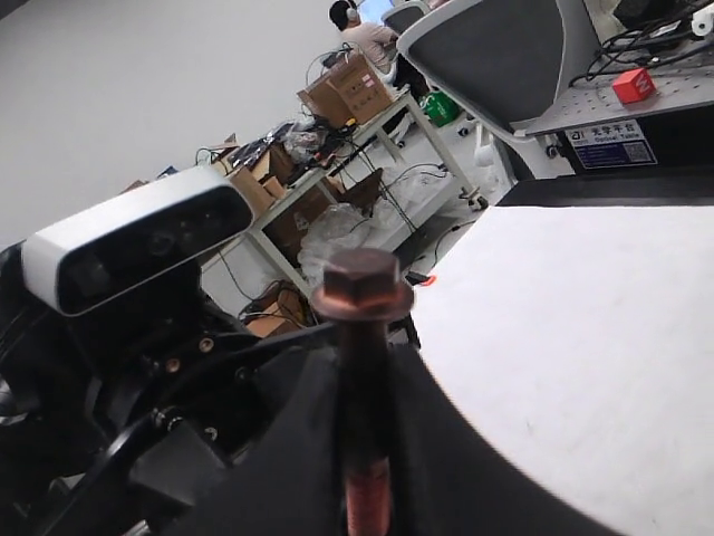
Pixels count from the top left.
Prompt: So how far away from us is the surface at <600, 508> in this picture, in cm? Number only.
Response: 6.8

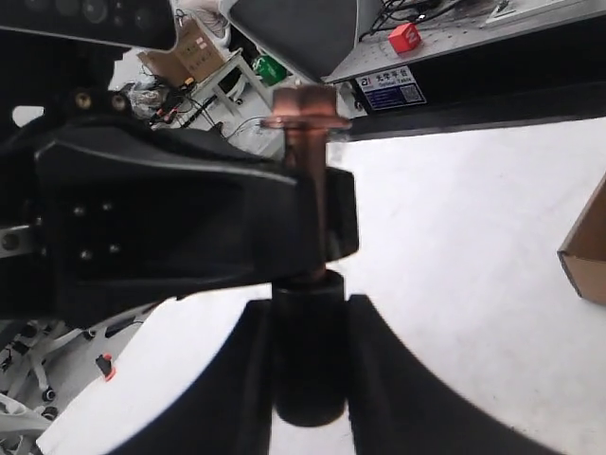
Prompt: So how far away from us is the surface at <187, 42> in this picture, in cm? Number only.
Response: 258.3

